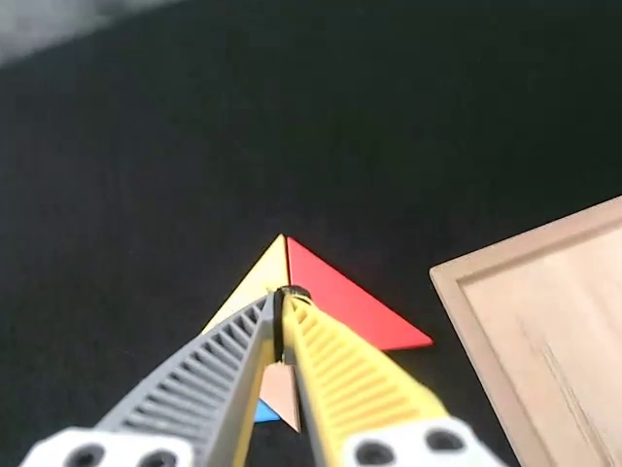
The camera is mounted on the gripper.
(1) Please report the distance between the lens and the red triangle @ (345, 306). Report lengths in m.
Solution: approximately 0.224 meters
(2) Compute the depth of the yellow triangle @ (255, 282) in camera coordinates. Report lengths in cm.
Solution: approximately 24.2 centimeters
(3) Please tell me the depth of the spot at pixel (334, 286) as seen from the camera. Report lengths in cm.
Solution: approximately 22.9 centimeters
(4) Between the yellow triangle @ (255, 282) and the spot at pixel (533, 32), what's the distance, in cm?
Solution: approximately 21.5 centimeters
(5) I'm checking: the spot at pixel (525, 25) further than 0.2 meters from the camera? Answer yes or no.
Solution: yes
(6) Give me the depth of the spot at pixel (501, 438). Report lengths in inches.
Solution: approximately 7.8 inches
